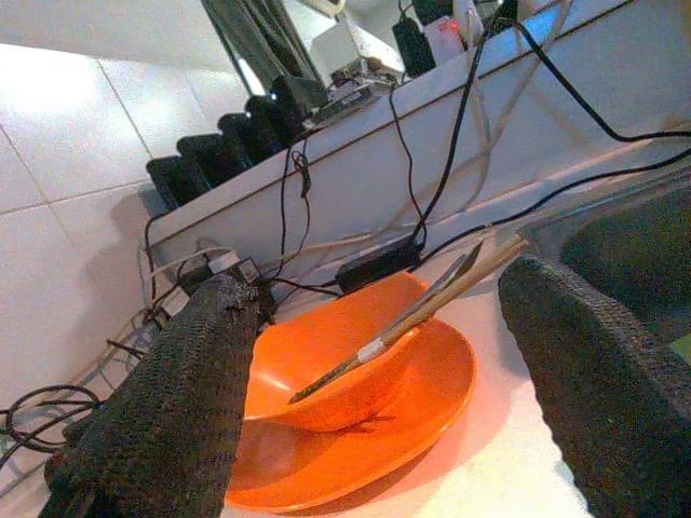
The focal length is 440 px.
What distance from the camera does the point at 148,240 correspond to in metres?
0.792

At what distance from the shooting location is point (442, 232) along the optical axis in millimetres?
632

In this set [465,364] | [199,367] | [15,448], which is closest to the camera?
[199,367]

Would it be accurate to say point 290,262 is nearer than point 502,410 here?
No

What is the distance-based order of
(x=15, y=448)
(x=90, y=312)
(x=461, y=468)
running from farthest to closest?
(x=90, y=312) → (x=15, y=448) → (x=461, y=468)

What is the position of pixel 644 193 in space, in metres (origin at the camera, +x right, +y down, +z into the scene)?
(0.330, -0.075, 0.485)

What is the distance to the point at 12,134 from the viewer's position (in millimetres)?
669

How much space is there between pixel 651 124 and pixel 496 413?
456 mm

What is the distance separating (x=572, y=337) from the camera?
0.076 m

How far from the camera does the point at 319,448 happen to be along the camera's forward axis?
0.305m

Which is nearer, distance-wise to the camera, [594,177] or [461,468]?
[461,468]

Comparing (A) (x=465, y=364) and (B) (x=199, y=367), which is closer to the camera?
(B) (x=199, y=367)

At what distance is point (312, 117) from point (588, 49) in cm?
34.6

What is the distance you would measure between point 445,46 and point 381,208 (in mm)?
239

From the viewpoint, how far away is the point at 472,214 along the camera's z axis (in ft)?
2.020

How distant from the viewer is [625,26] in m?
0.492

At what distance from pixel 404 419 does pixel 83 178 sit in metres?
0.719

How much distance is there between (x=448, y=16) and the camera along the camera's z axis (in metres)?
0.582

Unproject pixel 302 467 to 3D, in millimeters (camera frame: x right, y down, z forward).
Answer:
(-31, 139, 291)

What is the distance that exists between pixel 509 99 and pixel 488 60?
0.054 m

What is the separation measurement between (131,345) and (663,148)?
81.3 centimetres

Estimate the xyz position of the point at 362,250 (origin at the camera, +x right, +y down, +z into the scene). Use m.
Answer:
(0.020, -0.014, 0.679)

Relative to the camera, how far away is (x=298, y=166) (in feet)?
2.073
